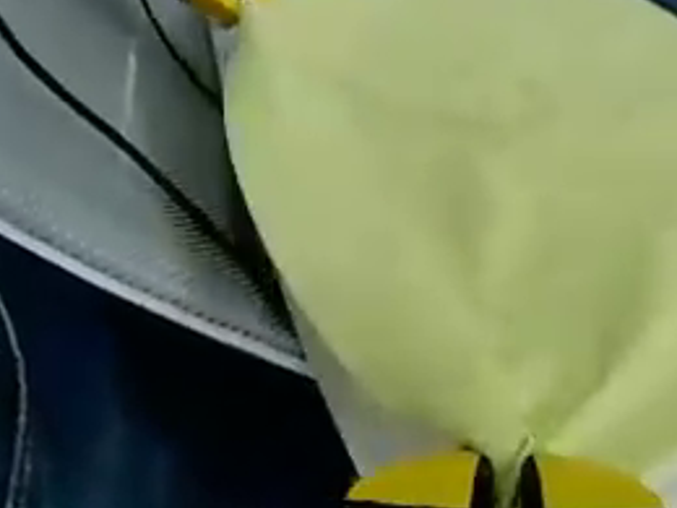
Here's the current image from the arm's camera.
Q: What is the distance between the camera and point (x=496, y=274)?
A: 15.9 cm, roughly.
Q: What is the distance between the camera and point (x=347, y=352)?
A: 15.2 cm, roughly.
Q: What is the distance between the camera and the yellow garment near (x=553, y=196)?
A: 17.8 cm, roughly.
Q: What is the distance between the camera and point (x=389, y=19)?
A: 29.0 cm, roughly.
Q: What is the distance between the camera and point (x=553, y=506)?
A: 8.2 cm, roughly.
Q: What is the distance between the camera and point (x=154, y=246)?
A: 19.4 cm, roughly.
